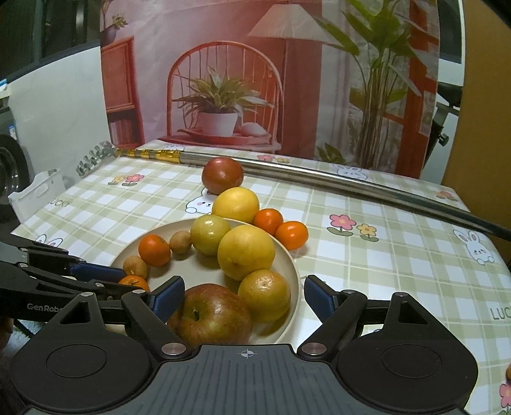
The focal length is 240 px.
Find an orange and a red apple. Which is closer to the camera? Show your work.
Orange: pixel (268, 219), depth ≈ 29.3 cm
Red apple: pixel (222, 173), depth ≈ 38.6 cm
Compare the depths: 29.3 < 38.6
Closer: orange
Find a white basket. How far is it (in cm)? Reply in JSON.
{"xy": [47, 186], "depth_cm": 93.2}
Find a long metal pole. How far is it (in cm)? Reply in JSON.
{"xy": [371, 192], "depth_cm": 39.9}
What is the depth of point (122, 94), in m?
0.785
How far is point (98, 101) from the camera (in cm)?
100.2
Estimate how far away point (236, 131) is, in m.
0.791
